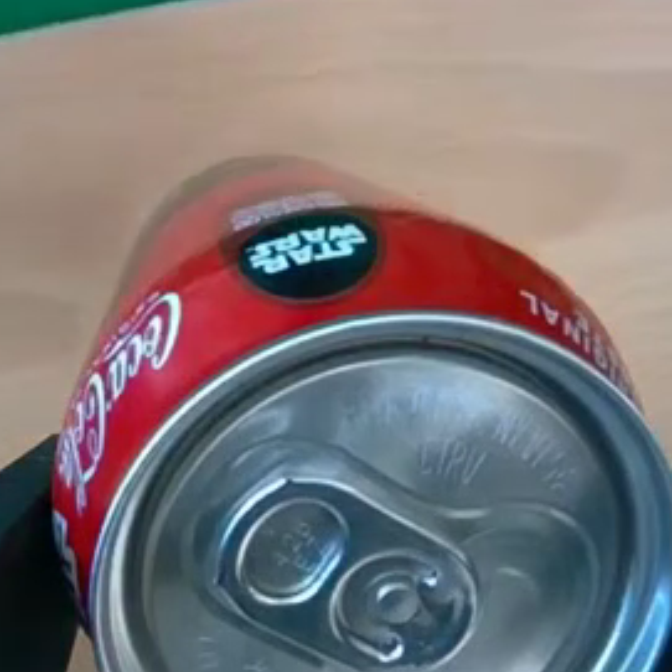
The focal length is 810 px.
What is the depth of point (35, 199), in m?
0.18
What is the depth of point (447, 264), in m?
0.08
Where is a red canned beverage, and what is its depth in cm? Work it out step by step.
Pixel: (370, 509)
Edge pixels: (55, 464), (670, 464)
Span in the image = 670 − 55 = 615 px
Actual span ≈ 6.0 cm
Distance = focal length × actual span ÷ span in the image = 810 × 6.0 ÷ 615 = 7.9 cm
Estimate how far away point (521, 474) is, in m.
0.08
